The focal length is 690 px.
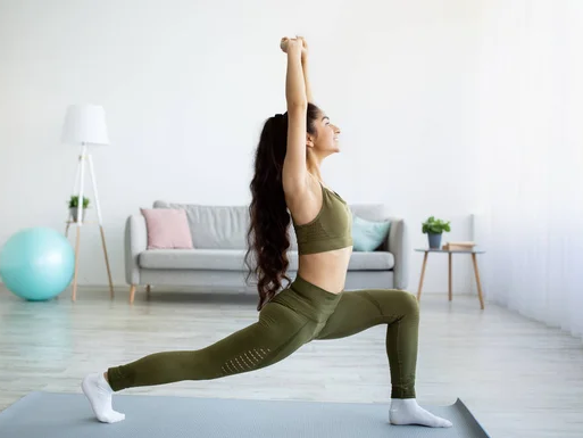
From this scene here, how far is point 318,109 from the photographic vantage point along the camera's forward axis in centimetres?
211

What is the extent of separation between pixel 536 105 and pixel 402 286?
159cm

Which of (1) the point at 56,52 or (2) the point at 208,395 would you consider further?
(1) the point at 56,52

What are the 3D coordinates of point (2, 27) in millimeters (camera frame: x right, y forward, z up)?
(-2708, 6378, 1792)

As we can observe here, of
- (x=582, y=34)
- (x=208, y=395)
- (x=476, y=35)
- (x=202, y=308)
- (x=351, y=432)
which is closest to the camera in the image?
(x=351, y=432)

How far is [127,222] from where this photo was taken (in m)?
5.28

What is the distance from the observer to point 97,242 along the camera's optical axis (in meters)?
6.32

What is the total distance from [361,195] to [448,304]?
130cm

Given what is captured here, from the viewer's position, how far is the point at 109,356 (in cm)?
334

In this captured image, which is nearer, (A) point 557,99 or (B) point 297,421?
(B) point 297,421

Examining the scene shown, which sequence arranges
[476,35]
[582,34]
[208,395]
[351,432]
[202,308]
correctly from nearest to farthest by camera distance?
[351,432]
[208,395]
[582,34]
[202,308]
[476,35]

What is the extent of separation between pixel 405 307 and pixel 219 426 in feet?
2.35

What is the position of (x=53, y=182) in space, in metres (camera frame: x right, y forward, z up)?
(-2.20, 6.31, 0.34)

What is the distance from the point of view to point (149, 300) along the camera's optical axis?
537 cm

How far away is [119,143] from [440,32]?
121 inches

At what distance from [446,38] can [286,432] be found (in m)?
4.80

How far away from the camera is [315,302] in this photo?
2026 mm

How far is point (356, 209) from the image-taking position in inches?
227

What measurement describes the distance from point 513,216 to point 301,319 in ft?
12.0

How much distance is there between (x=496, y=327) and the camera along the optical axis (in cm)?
447

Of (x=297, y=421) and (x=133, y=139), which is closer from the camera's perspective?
(x=297, y=421)

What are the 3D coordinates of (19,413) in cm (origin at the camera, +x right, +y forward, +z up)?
(-93, 234, -67)

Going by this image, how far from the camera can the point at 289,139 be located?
6.37 ft
